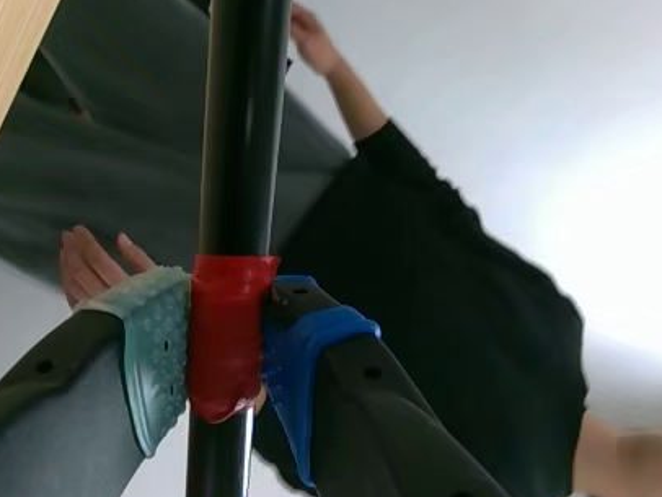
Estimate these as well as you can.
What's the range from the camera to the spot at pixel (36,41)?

In camera coordinates, the spot at pixel (36,41) has a depth of 15.2 in.

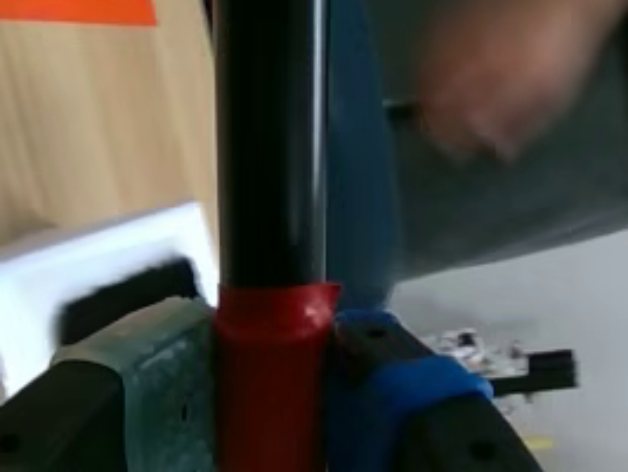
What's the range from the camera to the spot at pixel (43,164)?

In camera coordinates, the spot at pixel (43,164) has a depth of 17.9 in.

